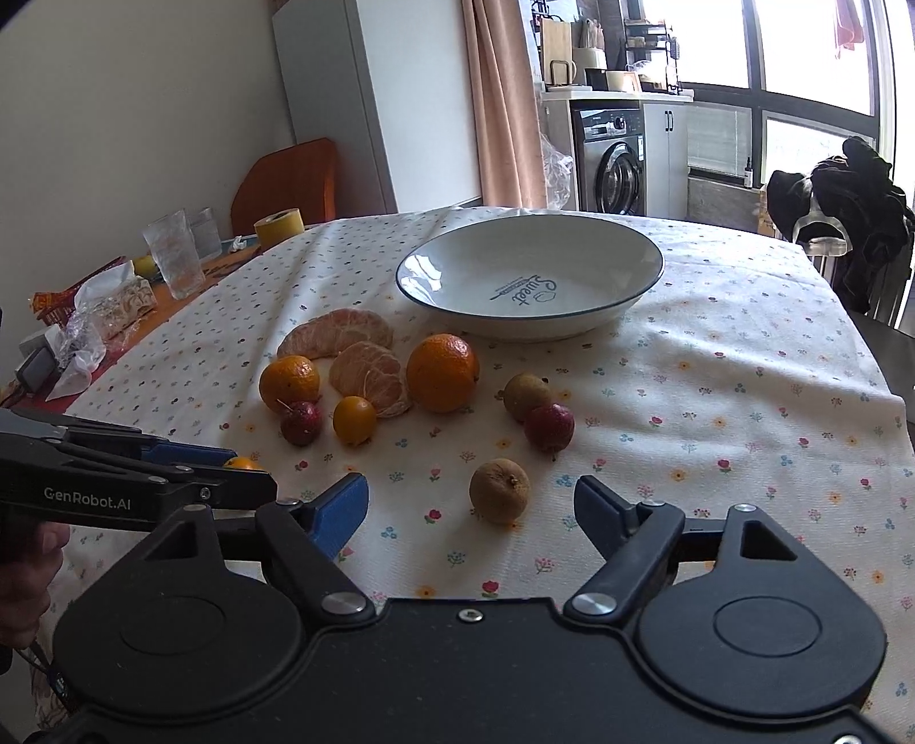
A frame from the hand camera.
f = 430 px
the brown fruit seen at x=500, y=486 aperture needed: 2.5 centimeters
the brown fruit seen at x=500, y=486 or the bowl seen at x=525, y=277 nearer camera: the brown fruit
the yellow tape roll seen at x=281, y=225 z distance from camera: 59.7 centimeters
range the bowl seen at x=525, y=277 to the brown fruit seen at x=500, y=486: 23.4 centimeters
